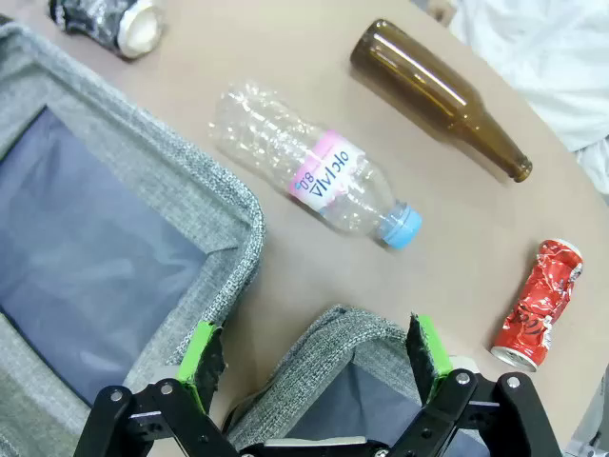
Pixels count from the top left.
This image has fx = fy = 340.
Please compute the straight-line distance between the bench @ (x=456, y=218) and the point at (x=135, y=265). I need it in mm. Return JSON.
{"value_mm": 272}
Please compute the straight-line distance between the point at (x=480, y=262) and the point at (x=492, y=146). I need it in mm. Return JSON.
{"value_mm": 106}
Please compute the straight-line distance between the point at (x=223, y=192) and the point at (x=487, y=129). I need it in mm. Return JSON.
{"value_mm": 231}
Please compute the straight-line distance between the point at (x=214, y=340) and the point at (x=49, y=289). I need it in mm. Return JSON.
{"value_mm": 200}
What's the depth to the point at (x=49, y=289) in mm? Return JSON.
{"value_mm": 223}
